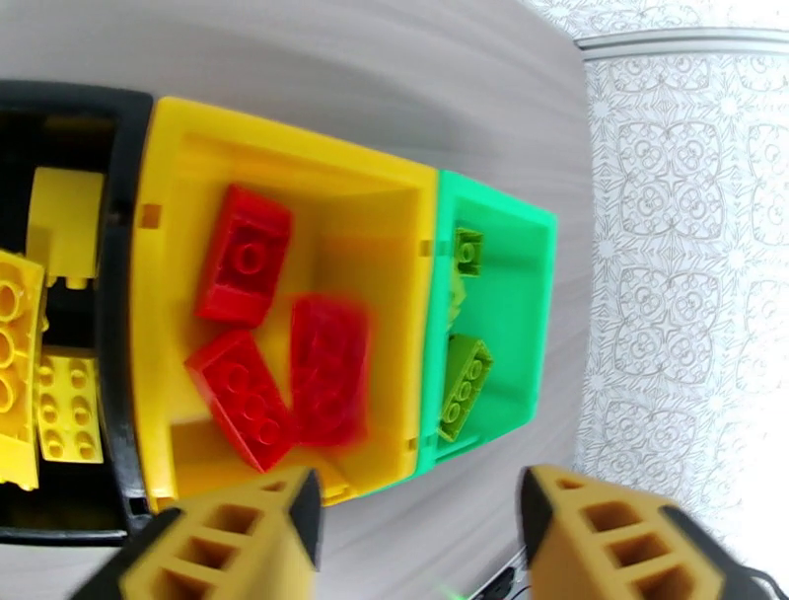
<question>Which of these two is closer to the gripper's fingertips: the yellow bin located at (296,138) or the green bin located at (513,295)?</question>
<answer>yellow bin</answer>
<question>Which direction, right or left, would a robot push the yellow bin located at (296,138) to get it to the black bin located at (123,395)?</question>
<answer>left</answer>
<question>Relative to where the black bin located at (123,395) is in the frame, is the yellow bin located at (296,138) up or down?</question>
<answer>up</answer>
